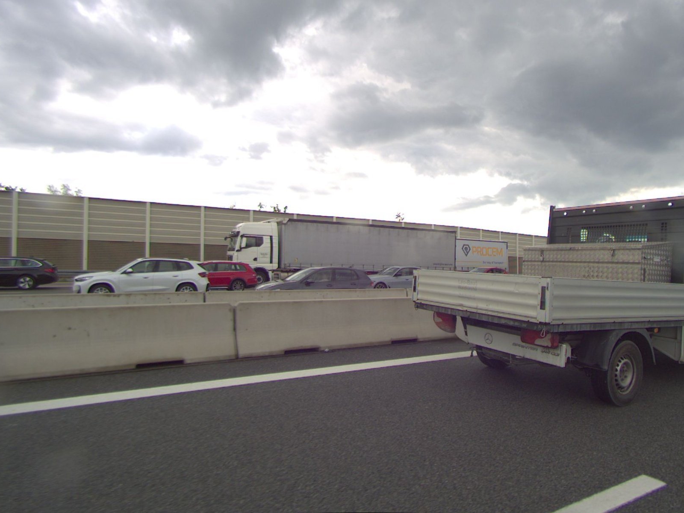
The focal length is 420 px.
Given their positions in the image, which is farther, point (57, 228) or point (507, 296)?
point (57, 228)

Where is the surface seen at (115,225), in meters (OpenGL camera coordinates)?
(-17.03, 2.25, -32.95)

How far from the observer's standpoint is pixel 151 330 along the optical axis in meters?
6.00

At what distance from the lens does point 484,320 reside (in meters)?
3.34

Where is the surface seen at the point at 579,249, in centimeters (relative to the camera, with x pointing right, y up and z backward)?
(248, 7, -426)

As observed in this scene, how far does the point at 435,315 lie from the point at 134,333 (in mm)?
4482

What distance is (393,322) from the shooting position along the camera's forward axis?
2.93 meters

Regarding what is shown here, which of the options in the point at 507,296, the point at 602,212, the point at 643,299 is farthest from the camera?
the point at 643,299

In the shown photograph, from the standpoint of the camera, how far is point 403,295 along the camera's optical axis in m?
2.96

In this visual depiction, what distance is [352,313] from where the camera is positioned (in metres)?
2.78

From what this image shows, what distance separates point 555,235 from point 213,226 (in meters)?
34.5

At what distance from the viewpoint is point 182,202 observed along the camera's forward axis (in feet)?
115

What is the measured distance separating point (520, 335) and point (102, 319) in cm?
517

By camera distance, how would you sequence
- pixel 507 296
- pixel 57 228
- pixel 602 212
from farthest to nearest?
pixel 57 228 → pixel 602 212 → pixel 507 296

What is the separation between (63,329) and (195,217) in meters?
31.3

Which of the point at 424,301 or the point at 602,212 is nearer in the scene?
the point at 424,301

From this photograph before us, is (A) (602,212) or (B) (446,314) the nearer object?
(B) (446,314)

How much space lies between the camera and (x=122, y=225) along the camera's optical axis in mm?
33172

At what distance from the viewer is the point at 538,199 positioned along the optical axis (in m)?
4.70

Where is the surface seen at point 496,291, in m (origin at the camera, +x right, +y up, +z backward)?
(1.29, -0.28, -3.42)

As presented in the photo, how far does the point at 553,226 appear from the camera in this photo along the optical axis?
451 centimetres

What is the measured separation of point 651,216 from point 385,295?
3.91m

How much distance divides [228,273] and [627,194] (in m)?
18.0
